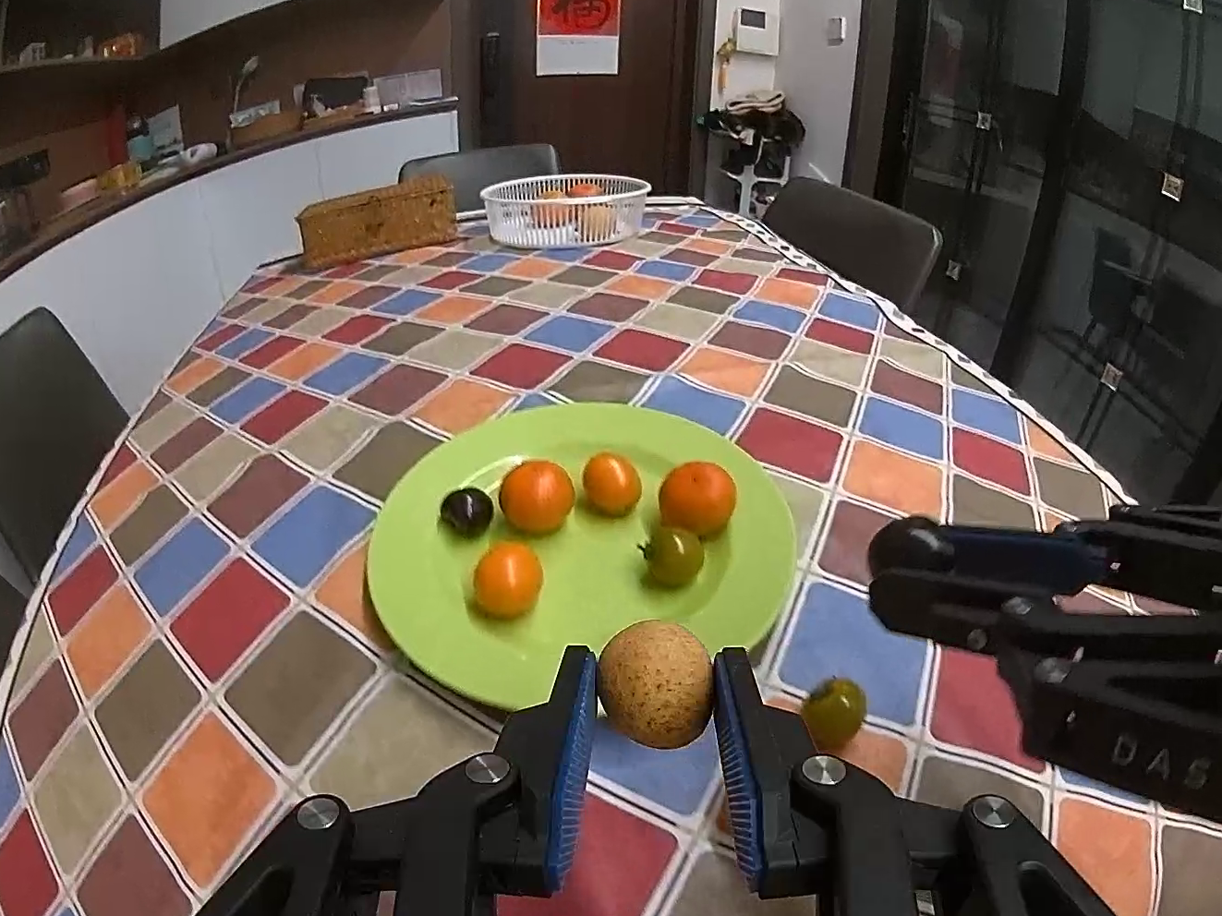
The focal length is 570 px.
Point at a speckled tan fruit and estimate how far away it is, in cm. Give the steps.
Pixel: (652, 665)
Edges: (655, 620), (655, 747)
Size in the image = 747 - 620 = 127 px
Real size: about 2.7 cm
Depth = focal length * real size / size in the image = 570 * 2.7 / 127 = 12.1 cm
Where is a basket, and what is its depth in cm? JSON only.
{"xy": [539, 210], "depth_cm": 70.1}
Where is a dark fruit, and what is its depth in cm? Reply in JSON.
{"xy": [467, 511], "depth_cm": 28.5}
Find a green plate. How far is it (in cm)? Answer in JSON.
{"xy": [596, 590], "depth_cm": 27.4}
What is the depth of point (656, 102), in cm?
191.9
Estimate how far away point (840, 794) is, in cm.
7.2
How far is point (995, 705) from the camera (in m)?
0.231
